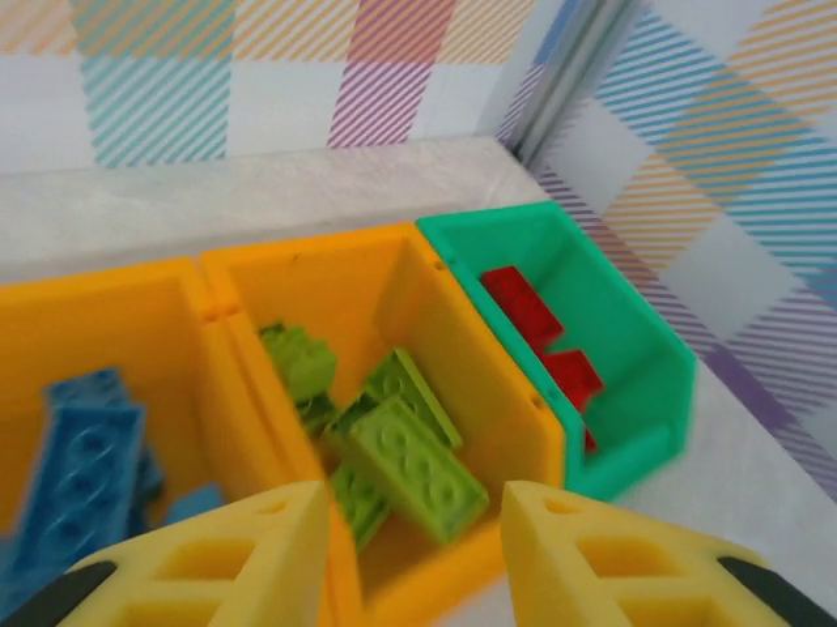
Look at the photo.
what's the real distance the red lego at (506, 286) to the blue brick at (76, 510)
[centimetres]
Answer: 28 centimetres
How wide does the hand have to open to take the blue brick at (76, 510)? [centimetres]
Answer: 3 centimetres
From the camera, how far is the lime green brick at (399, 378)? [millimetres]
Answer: 288 millimetres
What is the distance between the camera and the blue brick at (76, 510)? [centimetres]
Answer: 18 centimetres
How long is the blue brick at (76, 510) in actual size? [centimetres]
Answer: 6 centimetres
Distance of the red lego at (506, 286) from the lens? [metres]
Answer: 0.36 metres
